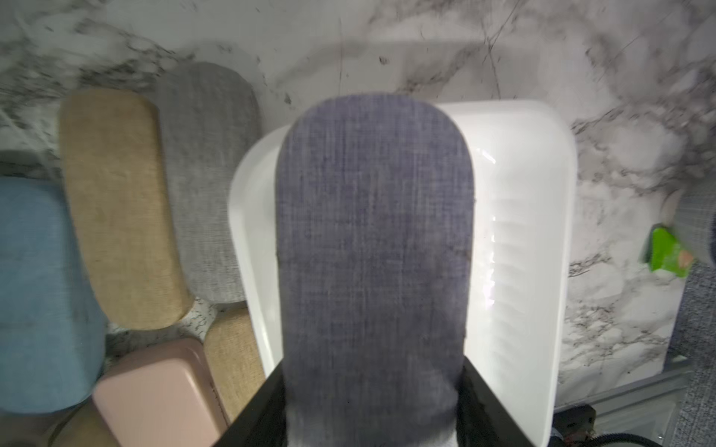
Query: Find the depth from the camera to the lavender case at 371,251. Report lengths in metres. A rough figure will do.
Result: Roughly 0.06 m from the viewpoint.
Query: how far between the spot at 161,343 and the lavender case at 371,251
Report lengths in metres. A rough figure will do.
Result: Around 0.26 m.
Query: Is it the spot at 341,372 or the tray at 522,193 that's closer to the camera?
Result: Closer: the spot at 341,372
